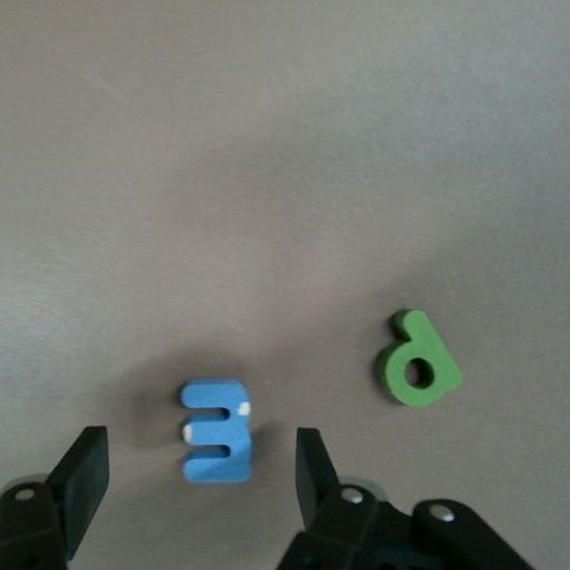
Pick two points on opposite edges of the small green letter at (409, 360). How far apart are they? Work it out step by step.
True size ≈ 2.5 cm
Edge pixels: (381, 379), (441, 341)
Size in the image = √((441 − 381)² + (379 − 341)²) = 71 px
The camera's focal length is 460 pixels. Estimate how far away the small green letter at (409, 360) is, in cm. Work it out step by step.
Depth = focal length × true size ÷ size in the image = 460 × 2.5 ÷ 71 = 16.2 cm
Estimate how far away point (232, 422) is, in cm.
16.4
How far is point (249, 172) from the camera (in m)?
0.162
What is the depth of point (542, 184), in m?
0.163
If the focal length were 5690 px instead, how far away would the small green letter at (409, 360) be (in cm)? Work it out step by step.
Depth = focal length × true size ÷ size in the image = 5690 × 2.5 ÷ 71 = 200.4 cm
